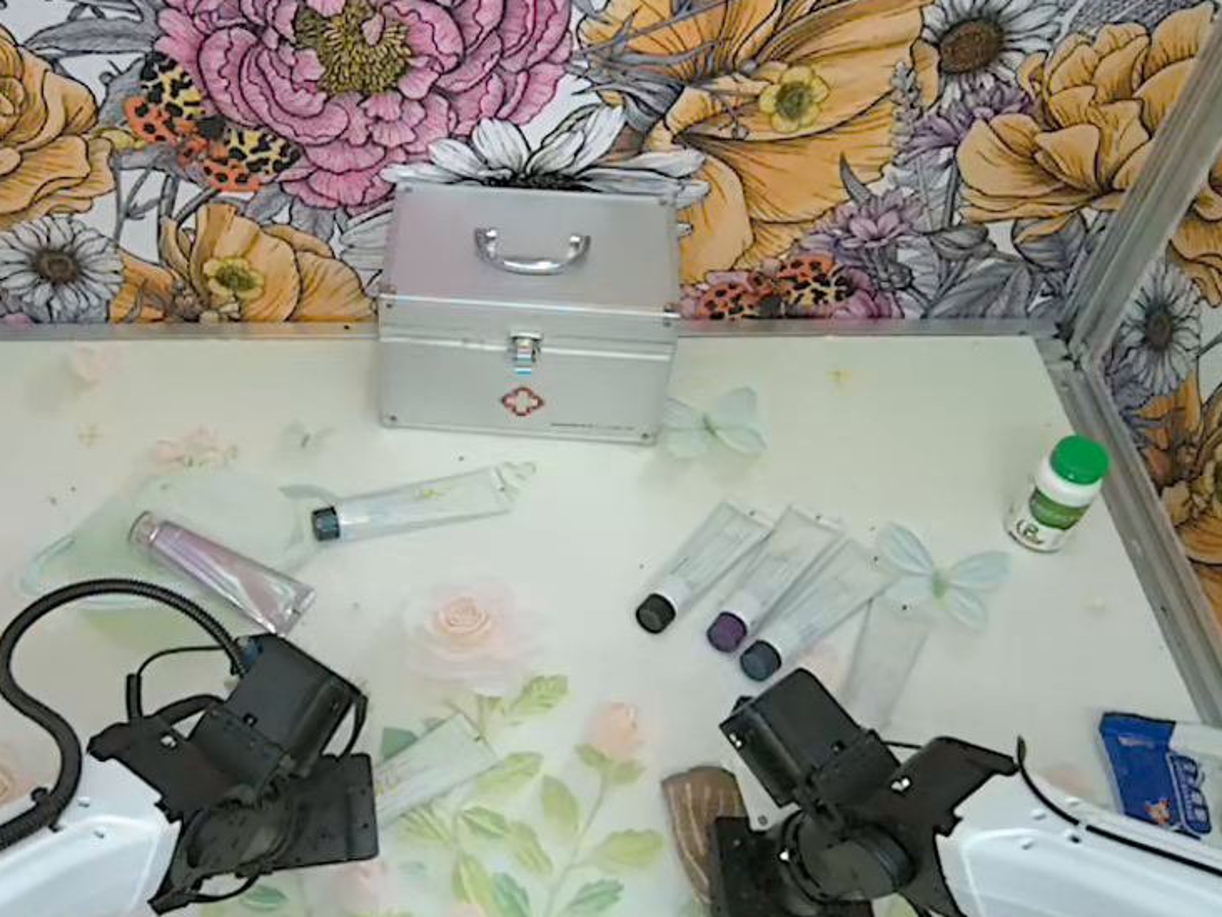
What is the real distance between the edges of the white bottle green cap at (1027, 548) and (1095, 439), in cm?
10.8
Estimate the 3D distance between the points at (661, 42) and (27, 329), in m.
0.673
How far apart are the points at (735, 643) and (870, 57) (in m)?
0.495
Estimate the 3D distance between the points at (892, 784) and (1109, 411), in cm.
75.9
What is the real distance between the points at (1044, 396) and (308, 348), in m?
0.705
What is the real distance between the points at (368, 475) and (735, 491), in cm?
32.6
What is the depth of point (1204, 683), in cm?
101.6
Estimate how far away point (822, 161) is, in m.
1.117
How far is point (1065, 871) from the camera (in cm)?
55.6
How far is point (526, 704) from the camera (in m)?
0.983
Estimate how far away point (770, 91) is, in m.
1.074
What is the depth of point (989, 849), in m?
0.588
